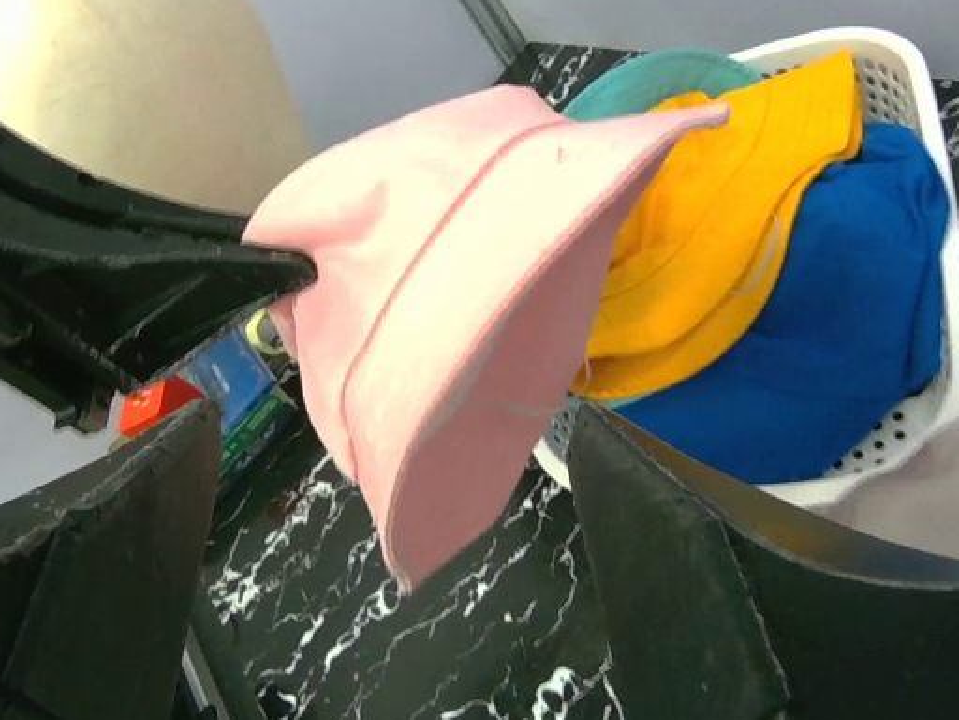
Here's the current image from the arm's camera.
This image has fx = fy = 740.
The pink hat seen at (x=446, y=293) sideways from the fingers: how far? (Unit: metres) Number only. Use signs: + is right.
0.017
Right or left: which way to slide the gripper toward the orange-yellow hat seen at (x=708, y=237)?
right
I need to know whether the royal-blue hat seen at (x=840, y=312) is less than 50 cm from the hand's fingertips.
Yes.
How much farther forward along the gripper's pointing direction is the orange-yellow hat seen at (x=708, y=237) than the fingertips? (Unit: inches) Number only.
9.6
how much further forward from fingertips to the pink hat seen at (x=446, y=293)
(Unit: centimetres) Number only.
6.5
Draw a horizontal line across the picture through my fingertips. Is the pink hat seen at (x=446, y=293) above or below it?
Above.
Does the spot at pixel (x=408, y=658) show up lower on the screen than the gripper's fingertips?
Yes.
